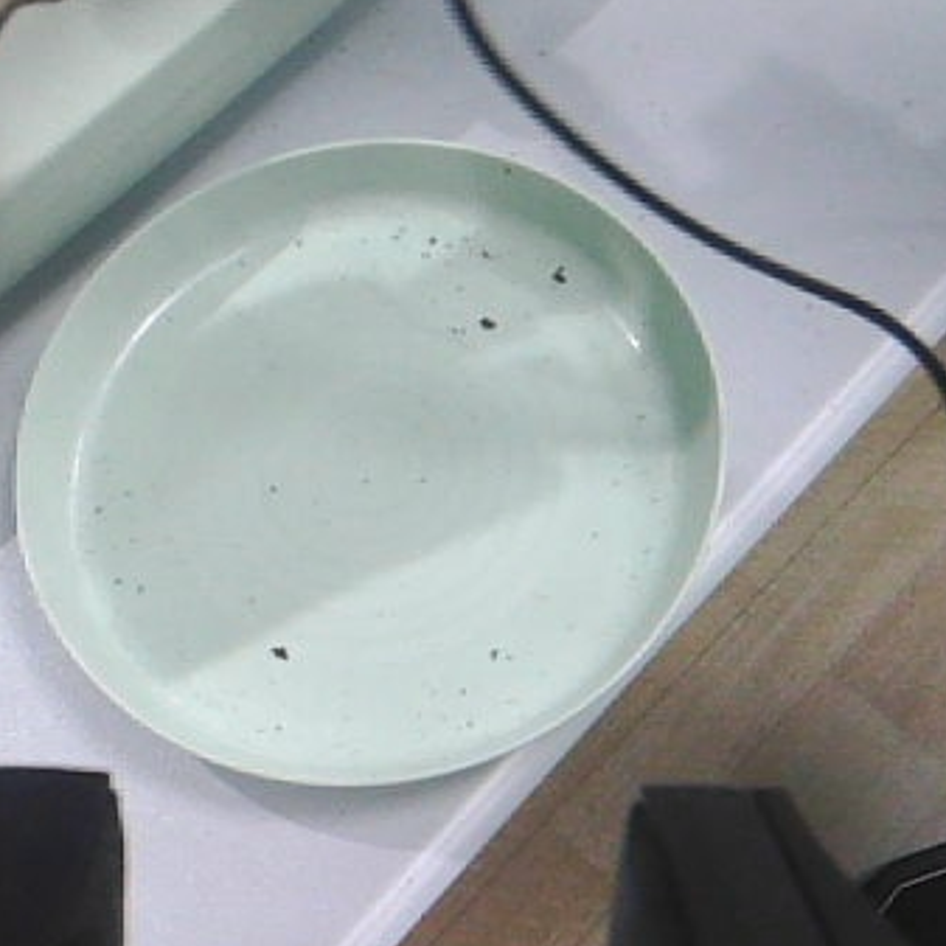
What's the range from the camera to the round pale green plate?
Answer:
The round pale green plate appears at a camera distance of 37.2 centimetres.
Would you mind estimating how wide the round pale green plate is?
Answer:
From the image, the width of the round pale green plate is estimated at 18.4 centimetres.
